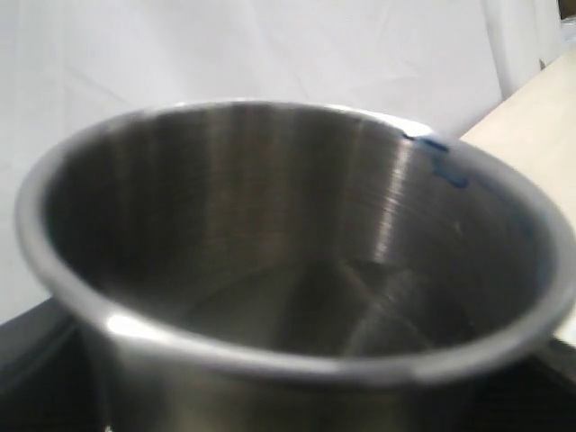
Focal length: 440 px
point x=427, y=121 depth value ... 68.4 cm.
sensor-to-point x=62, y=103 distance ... 38.2 cm.
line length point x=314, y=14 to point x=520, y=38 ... 47.4 cm.
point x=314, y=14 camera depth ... 54.3 cm.
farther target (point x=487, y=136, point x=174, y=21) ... Point x=487, y=136.
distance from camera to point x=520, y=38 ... 80.8 cm.
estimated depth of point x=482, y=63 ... 76.2 cm.
